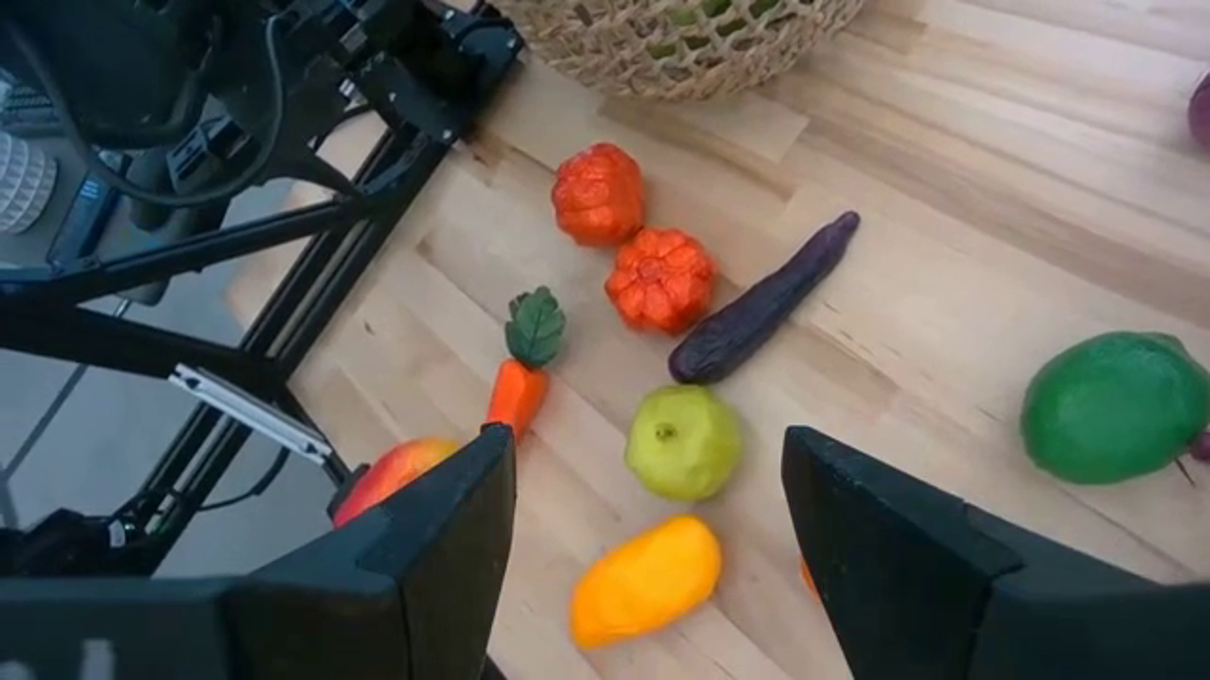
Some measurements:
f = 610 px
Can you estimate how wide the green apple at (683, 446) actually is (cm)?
7.0 centimetres
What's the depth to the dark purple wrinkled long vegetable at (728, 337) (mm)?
415 millimetres
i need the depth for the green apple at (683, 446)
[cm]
37.6 centimetres
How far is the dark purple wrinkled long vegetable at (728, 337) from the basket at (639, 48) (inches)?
7.7 inches
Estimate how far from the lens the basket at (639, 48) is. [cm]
38.9 centimetres
